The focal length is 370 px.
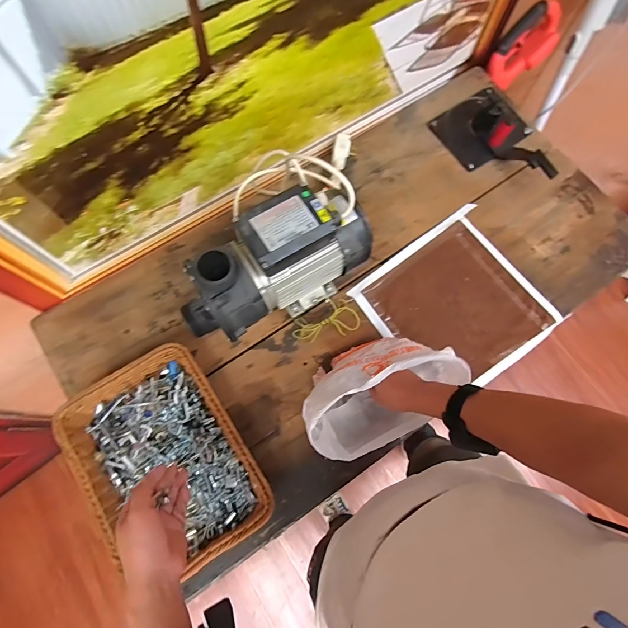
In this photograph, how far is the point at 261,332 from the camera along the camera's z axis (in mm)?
718

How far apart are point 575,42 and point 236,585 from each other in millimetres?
1867

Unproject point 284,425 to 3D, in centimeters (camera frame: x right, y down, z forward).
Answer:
(-5.5, 21.0, 67.3)

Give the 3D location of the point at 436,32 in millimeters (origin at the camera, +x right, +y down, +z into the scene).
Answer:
(243, -554, 761)

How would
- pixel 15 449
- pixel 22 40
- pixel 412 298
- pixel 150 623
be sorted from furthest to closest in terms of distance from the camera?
pixel 15 449, pixel 412 298, pixel 22 40, pixel 150 623

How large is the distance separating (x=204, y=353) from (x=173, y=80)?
1.436 feet

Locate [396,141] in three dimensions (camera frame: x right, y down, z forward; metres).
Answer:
(0.191, -0.396, 0.877)

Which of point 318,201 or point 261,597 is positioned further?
point 261,597

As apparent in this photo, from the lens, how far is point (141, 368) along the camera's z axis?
2.142 ft

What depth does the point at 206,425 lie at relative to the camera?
62.9 centimetres

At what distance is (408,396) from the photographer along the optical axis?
22.50 inches

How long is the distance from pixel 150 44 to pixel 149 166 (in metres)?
0.180

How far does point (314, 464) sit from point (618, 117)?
55.14 inches

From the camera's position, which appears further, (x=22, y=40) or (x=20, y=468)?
(x=20, y=468)

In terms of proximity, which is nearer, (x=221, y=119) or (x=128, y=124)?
(x=128, y=124)

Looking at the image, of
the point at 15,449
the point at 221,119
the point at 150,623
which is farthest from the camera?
the point at 15,449

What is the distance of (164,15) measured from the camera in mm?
463

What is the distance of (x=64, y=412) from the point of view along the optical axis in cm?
60.9

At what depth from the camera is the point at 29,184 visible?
0.525 metres

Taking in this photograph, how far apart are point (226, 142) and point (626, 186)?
4.750 feet

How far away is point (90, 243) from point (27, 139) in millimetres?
218

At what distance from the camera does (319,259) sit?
0.592 metres

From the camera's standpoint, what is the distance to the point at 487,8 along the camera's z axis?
31.14 inches
